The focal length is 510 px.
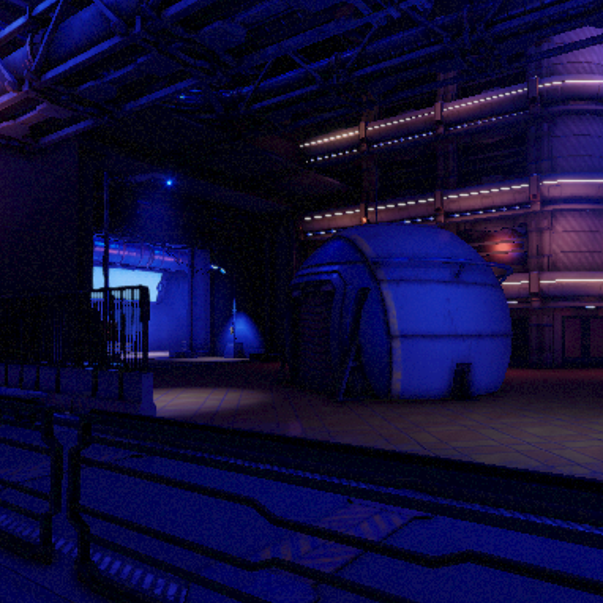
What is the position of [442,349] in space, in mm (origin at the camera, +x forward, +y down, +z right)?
(12968, 1299, 3815)

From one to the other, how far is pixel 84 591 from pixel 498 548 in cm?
333

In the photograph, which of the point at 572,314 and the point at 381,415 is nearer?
the point at 381,415

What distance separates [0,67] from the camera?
15.8 metres

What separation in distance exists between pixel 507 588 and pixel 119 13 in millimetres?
14049

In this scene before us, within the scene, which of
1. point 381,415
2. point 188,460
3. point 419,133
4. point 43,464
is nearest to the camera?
point 188,460

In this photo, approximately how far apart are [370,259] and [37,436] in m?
8.22

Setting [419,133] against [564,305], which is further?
[419,133]

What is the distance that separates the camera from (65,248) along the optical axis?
853 inches

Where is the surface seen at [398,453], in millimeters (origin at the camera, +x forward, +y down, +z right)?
(2250, 702, 456)

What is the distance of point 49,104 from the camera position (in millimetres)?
16257

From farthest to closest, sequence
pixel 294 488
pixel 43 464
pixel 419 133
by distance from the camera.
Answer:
1. pixel 419 133
2. pixel 43 464
3. pixel 294 488

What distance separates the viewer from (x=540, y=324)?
76.2 feet

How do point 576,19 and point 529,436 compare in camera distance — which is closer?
point 529,436

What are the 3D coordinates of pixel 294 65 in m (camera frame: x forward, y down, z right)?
(51.27, -23.09, -0.23)

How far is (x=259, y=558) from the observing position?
439cm

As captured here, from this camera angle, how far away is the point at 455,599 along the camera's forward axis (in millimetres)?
3518

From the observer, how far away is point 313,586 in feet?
12.6

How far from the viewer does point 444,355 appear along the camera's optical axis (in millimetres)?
12985

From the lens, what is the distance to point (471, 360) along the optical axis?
1324 cm

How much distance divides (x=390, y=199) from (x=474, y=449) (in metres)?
22.6

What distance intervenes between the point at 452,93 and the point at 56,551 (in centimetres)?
2799

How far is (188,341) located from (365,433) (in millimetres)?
31192
